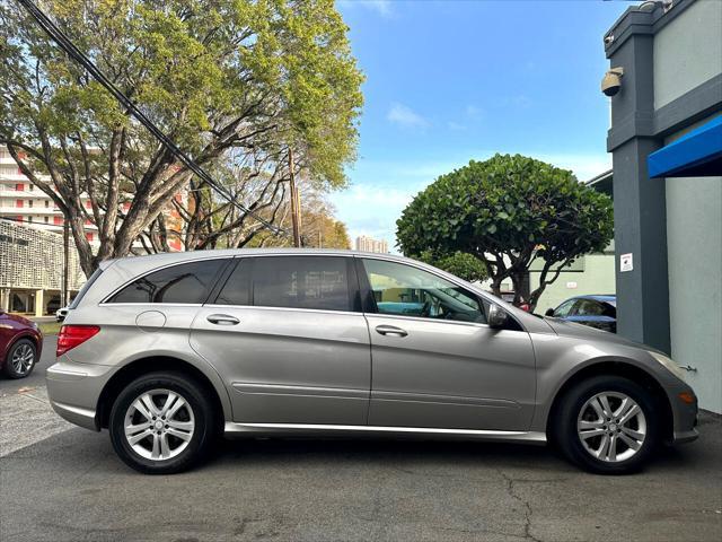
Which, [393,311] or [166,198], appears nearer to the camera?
[393,311]

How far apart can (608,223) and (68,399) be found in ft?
36.0

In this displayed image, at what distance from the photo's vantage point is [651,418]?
4312 mm

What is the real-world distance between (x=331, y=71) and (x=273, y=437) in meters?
17.4

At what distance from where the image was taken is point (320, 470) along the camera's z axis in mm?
4379

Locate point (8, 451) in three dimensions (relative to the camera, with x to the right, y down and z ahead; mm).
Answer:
(-3090, 1577, 4973)

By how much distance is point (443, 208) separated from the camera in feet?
39.6

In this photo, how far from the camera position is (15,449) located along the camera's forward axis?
16.4 ft

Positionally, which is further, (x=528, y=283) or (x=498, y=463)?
(x=528, y=283)

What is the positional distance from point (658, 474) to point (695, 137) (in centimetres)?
277

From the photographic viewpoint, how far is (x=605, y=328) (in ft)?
31.4

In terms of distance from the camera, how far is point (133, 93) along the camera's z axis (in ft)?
61.7

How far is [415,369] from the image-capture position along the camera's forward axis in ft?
14.1

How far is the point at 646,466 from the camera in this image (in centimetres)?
450

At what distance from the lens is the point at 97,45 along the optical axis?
18234mm

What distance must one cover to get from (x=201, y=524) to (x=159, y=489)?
0.73 m

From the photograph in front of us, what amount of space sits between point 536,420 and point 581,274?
28928 mm

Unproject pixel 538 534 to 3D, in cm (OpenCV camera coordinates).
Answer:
(103, 152, 328)

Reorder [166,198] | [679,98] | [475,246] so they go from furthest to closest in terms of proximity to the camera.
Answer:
[166,198], [475,246], [679,98]

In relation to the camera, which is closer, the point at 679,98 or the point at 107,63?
the point at 679,98

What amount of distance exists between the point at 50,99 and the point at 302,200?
2279 cm

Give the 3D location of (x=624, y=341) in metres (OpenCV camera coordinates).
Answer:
(2.09, 0.56, 4.51)

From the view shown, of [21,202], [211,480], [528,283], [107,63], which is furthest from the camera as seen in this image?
[21,202]
